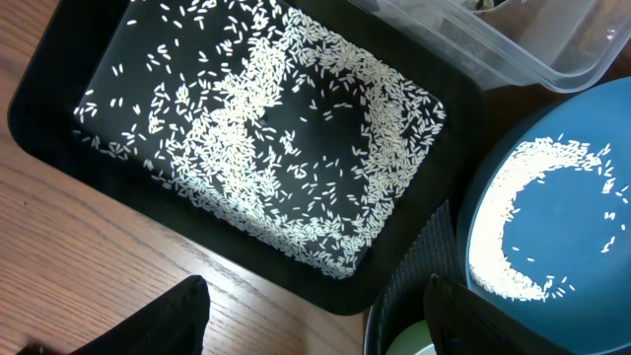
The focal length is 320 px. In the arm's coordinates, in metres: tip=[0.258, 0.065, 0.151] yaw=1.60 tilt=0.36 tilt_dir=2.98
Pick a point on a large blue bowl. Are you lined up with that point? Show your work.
Large blue bowl: at (559, 231)
Spot straight below the gripper: (303, 200)
Offset right in the picture ≈ 0.211 m
Offset up in the picture ≈ -0.025 m
Picture right, in the arm's axes = (cos(yaw), sin(yaw)) = (cos(1.60), sin(1.60)) = (-0.029, 1.000)
Picture up, in the arm's axes = (-sin(yaw), cos(yaw)) = (-1.000, -0.029)
Move = offset right × picture right + offset up × picture up = 0.211 × (-0.029, 1.000) + (-0.025) × (-1.000, -0.029) = (0.019, 0.212) m
Target = tip + move = (0.258, 0.065) + (0.019, 0.212) = (0.277, 0.277) m
Distance to move = √(0.019² + 0.212²) = 0.213 m
Lined up (within 0.02 m)? 0.213 ≥ 0.02, so no
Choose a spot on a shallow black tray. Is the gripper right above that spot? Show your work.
Shallow black tray: at (84, 23)
Spot straight below the gripper: (303, 200)
Offset right in the picture ≈ -0.148 m
Offset up in the picture ≈ 0.123 m
Picture right, in the arm's axes = (cos(yaw), sin(yaw)) = (cos(1.60), sin(1.60)) = (-0.029, 1.000)
Picture up, in the arm's axes = (-sin(yaw), cos(yaw)) = (-1.000, -0.029)
Move = offset right × picture right + offset up × picture up = -0.148 × (-0.029, 1.000) + 0.123 × (-1.000, -0.029) = (-0.119, -0.152) m
Target = tip + move = (0.258, 0.065) + (-0.119, -0.152) = (0.139, -0.087) m
Distance to move = √((-0.119)² + (-0.152)²) = 0.193 m
Lined up (within 0.02 m)? 0.193 ≥ 0.02, so no
